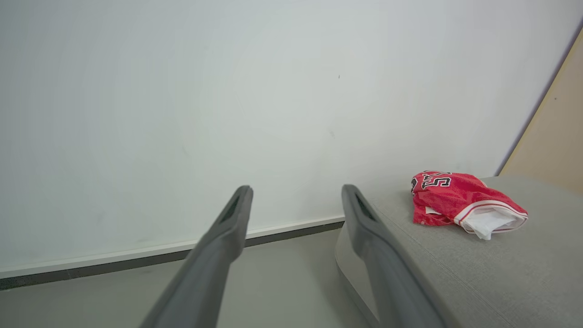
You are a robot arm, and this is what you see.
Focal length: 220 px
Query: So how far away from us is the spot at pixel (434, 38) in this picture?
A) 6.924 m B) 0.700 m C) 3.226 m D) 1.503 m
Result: B
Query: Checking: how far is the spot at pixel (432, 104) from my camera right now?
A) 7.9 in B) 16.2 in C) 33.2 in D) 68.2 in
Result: C
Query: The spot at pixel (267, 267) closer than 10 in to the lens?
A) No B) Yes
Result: A
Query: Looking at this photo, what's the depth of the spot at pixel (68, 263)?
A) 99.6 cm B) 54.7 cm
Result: B
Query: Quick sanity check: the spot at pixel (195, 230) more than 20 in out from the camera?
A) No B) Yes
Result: B
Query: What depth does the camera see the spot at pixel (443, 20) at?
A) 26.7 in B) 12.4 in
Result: A
